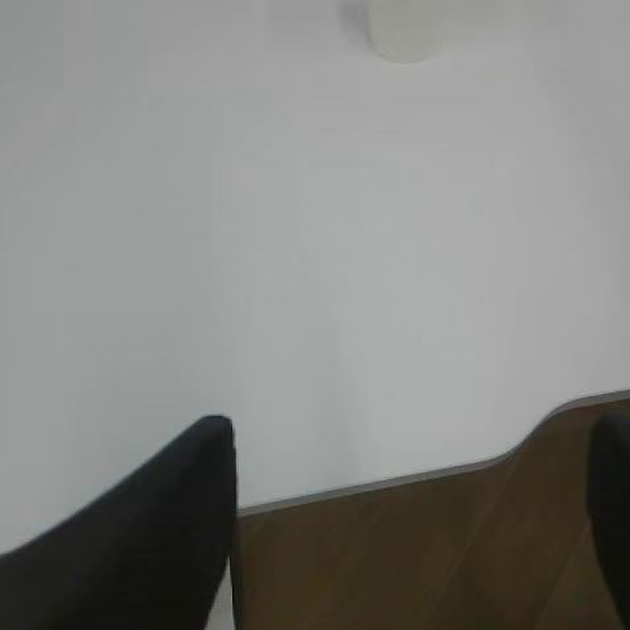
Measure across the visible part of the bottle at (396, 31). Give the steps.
Actual size ≈ 5.2 cm
Endpoints: (370, 31), (437, 31)
Size in the image = 437 − 370 = 67 px
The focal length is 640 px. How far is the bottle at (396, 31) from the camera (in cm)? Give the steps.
Depth = focal length × actual size ÷ size in the image = 640 × 5.2 ÷ 67 = 49.7 cm
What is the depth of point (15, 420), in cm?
34.0
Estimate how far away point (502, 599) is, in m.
1.002
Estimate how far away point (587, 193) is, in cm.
44.2
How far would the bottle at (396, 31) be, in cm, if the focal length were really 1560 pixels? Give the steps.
Depth = focal length × actual size ÷ size in the image = 1560 × 5.2 ÷ 67 = 121.1 cm
